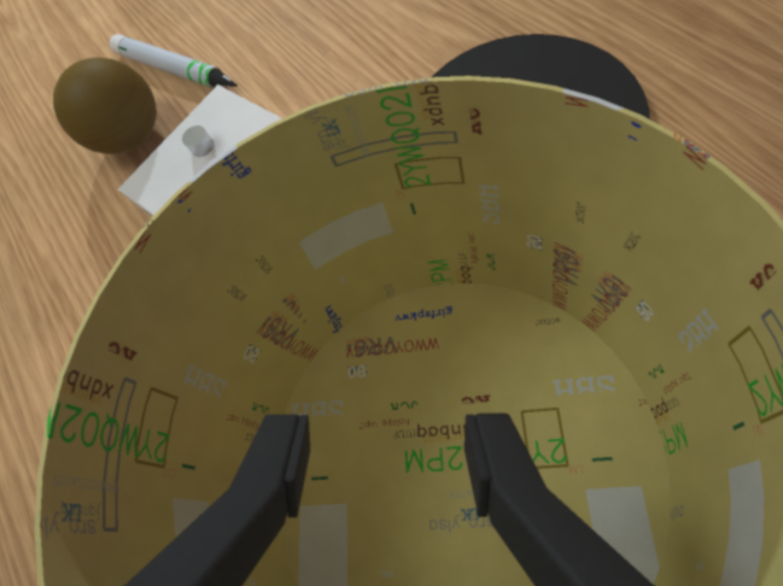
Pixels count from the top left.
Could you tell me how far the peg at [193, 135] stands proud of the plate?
0.8 cm

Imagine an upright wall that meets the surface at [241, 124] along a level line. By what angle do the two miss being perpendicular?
0 degrees

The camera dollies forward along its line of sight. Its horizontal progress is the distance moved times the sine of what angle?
26 degrees

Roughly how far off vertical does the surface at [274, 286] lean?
5 degrees

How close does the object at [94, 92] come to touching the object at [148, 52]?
1.9 cm

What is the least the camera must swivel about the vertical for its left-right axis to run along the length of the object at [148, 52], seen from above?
31 degrees

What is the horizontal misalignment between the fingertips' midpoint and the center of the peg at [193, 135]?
16.4 cm

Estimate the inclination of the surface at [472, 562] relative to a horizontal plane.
0 degrees

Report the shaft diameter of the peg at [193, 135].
1.1 cm

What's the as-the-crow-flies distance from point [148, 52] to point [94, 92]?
6.1 cm

